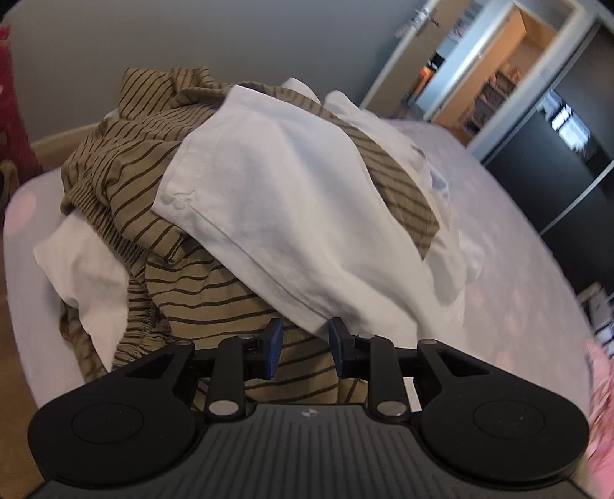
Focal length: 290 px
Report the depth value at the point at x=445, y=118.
approximately 291.8 centimetres
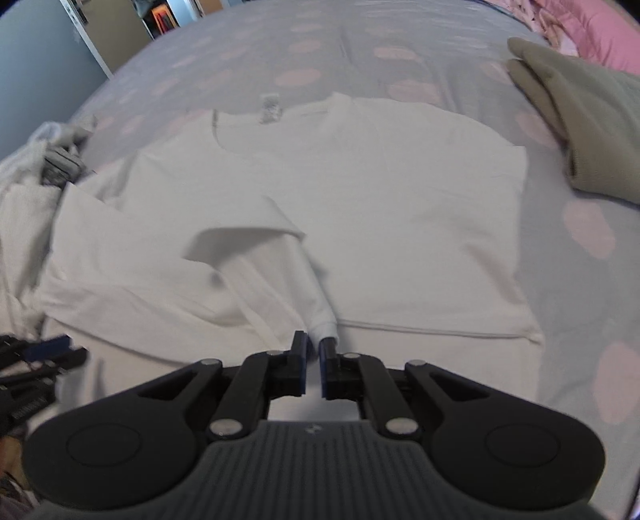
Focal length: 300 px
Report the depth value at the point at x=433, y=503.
approximately 3.5 centimetres
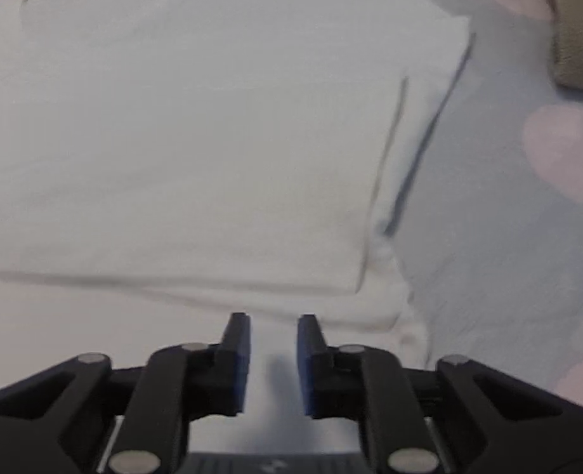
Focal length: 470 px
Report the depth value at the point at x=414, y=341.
approximately 19.6 centimetres
